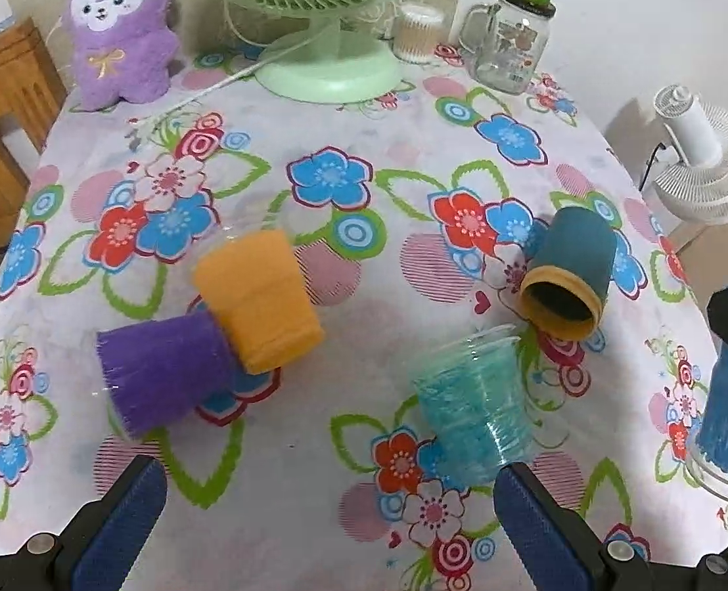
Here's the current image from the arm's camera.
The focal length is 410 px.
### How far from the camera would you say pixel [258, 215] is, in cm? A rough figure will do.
The depth is 32 centimetres.

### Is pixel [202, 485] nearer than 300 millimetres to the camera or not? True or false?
true

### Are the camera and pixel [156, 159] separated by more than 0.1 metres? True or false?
true

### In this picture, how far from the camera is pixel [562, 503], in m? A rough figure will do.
0.24 metres or so.

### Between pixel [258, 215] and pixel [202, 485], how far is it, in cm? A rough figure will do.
Straight line: 21 centimetres.

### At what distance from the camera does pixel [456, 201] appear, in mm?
About 352 millimetres from the camera.

